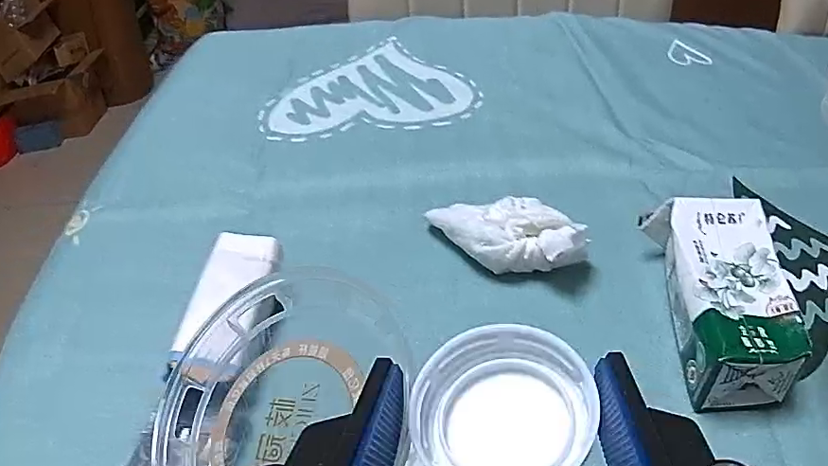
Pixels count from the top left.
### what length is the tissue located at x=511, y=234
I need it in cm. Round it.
Approximately 7 centimeters.

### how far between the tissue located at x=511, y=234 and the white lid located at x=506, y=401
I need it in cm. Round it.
Looks like 16 centimeters.

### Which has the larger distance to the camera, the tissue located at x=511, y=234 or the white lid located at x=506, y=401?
The tissue is deeper.

